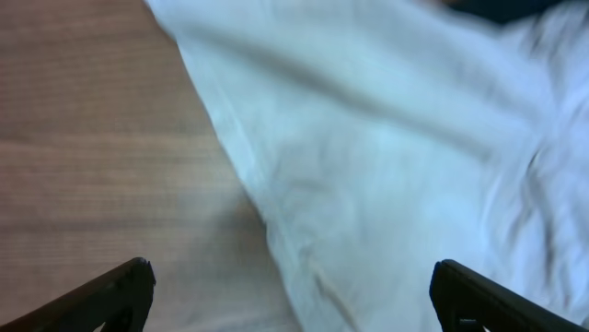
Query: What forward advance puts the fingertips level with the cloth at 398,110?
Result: 21.5 cm.
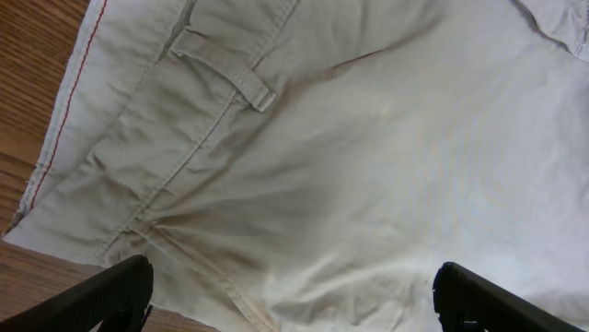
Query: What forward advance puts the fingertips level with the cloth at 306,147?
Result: 9.5 cm.
